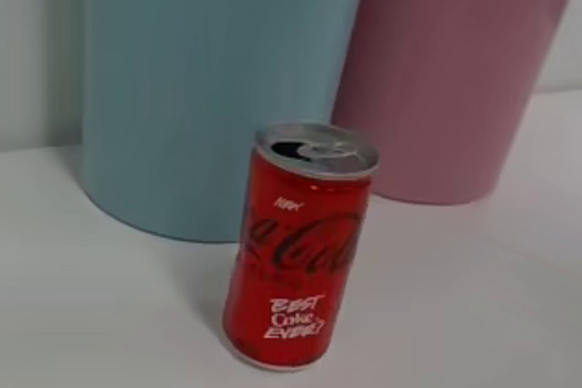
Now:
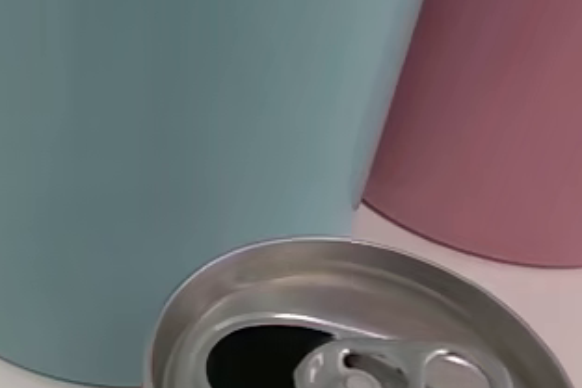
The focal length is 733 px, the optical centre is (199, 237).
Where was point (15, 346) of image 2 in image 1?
[153, 218]
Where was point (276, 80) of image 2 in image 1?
[286, 83]
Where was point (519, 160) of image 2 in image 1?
[412, 140]
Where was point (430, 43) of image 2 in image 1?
[362, 77]
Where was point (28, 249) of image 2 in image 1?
[170, 162]
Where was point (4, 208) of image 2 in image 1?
[161, 141]
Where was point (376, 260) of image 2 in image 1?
[323, 127]
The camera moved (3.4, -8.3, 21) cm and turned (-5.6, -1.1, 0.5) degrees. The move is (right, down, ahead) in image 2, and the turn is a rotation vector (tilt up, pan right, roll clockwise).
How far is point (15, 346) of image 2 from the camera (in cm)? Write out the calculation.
Same point in image 1: (153, 218)
Lens distortion: small
With the camera's turn undone = (153, 218) rotated by (5.6, 1.1, -0.5) degrees = (166, 146)
Parallax in y = 146 - 346 = -200 px
Pixels from centre = 146 - 237 = -91 px
Depth = (focal length × move down - pixels from centre × move ahead) / parallax = (733 × (-8.3) - (-91) × 21) / (-200) = (-6083.9 - (-1911)) / (-200) = -4172.9 / (-200) = 20.9 cm
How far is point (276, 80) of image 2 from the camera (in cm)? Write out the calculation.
Same point in image 1: (286, 83)
Lens distortion: small
With the camera's turn undone = (286, 83) rotated by (5.6, 1.1, -0.5) degrees = (301, 5)
Parallax in y = 5 - 80 = -75 px
Pixels from centre = 5 - 237 = -232 px
Depth = (focal length × move down - pixels from centre × move ahead) / parallax = (733 × (-8.3) - (-232) × 21) / (-75) = (-6083.9 - (-4872)) / (-75) = -1211.9 / (-75) = 16.2 cm
